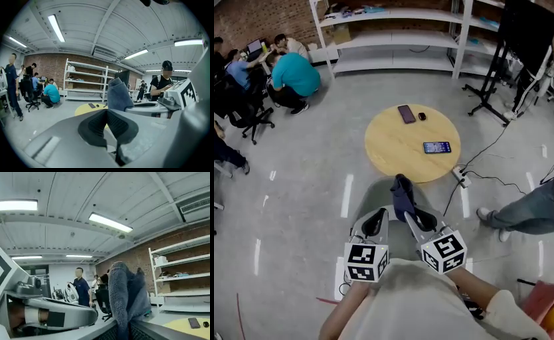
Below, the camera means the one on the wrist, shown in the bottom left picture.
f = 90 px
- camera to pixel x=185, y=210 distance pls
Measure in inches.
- About 60.1 inches.
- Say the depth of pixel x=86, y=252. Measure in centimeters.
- About 450.5 centimeters.
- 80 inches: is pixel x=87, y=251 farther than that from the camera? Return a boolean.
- True
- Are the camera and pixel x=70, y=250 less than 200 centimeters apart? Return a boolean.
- False
